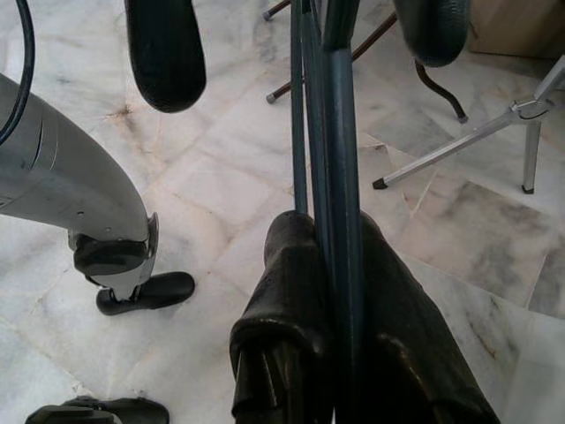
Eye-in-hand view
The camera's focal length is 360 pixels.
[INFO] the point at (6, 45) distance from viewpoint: 104.1 cm.
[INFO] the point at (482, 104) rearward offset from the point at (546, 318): 29.6 cm.
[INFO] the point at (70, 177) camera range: 28.1 cm.
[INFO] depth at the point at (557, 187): 101.4 cm.
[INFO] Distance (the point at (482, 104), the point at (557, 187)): 33.4 cm.
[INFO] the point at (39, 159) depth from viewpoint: 25.3 cm.
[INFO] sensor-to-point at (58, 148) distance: 26.7 cm.
